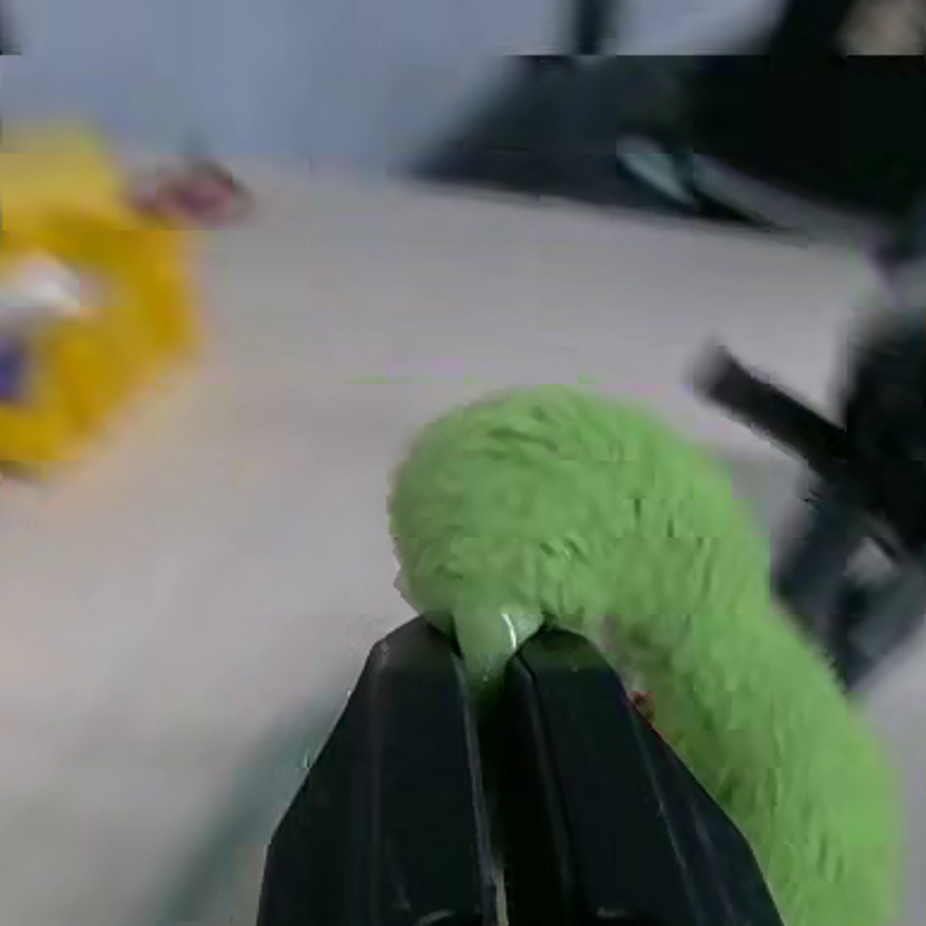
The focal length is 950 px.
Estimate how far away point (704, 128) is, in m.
0.909
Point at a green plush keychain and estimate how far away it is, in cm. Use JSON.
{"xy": [548, 504], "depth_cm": 9.3}
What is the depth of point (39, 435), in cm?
50.3
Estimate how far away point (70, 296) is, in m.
0.497
